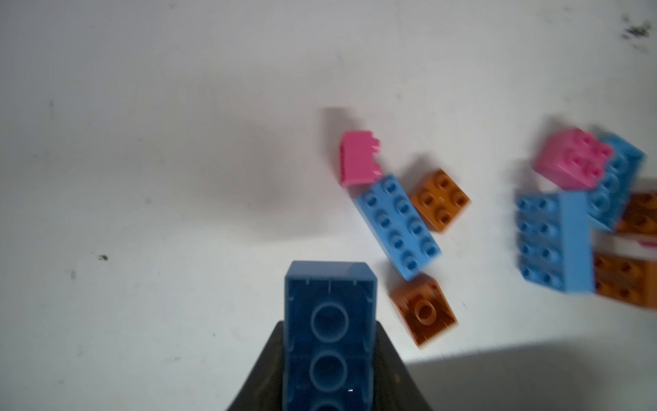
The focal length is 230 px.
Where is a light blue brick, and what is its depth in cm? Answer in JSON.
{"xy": [329, 330], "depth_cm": 7.7}
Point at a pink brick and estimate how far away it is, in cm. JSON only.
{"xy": [573, 157], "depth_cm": 16.3}
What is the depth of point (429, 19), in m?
0.188
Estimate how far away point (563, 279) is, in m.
0.151
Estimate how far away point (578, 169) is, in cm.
16.6
